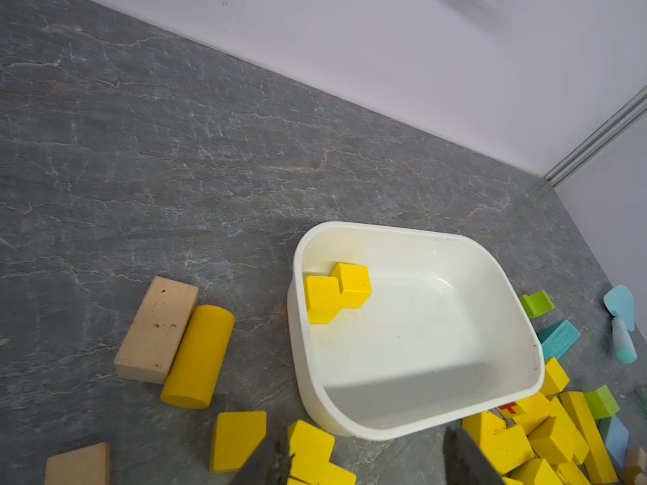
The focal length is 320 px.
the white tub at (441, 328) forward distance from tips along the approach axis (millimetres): 227
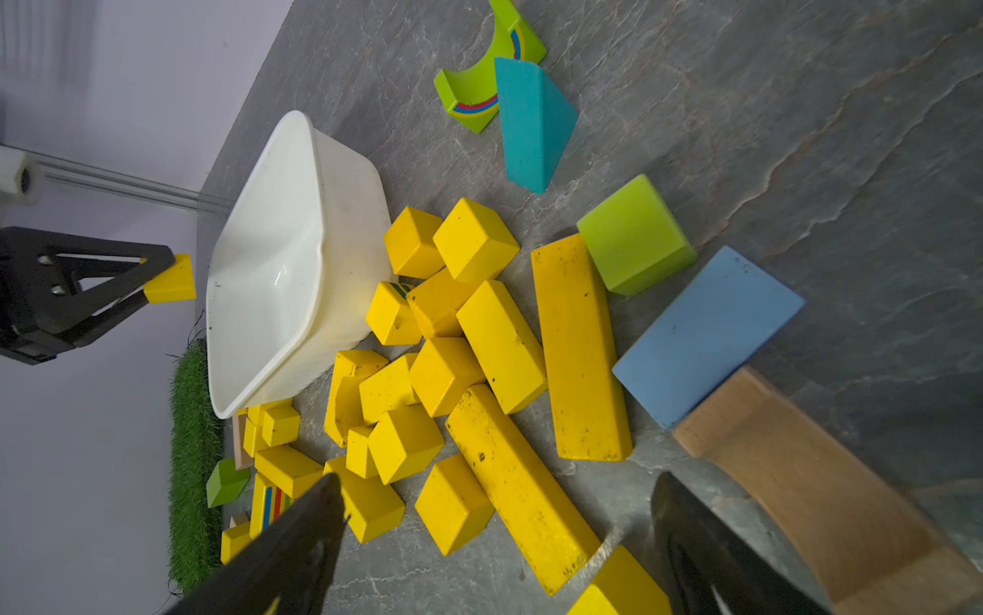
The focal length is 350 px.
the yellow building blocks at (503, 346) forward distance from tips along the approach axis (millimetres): 86
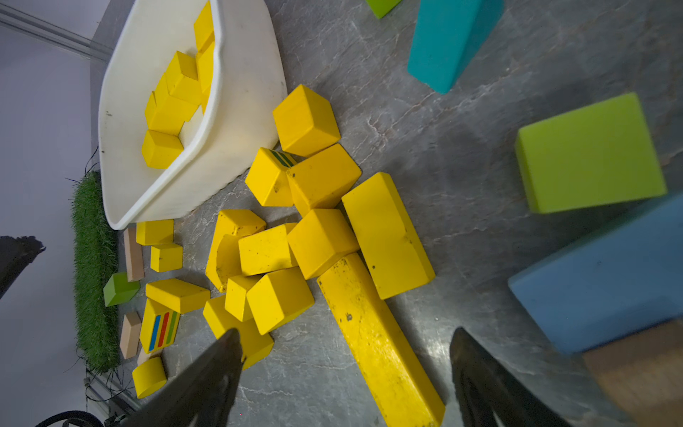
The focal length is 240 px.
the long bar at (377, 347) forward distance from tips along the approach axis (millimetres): 25
